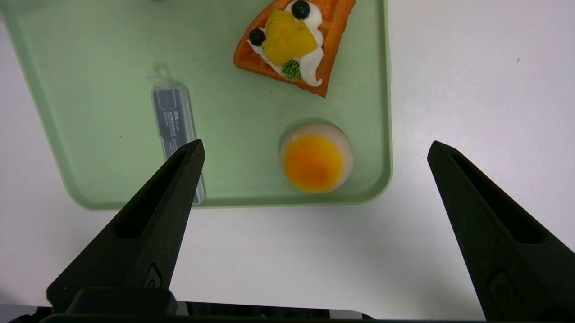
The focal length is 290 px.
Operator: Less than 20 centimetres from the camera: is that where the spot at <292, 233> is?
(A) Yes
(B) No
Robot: (B)
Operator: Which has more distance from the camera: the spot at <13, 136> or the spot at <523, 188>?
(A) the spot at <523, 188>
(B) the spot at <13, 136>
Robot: (B)
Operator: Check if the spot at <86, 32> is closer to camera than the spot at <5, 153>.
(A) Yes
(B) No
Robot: (A)
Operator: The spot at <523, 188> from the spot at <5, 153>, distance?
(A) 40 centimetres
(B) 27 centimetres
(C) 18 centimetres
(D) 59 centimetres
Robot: (D)
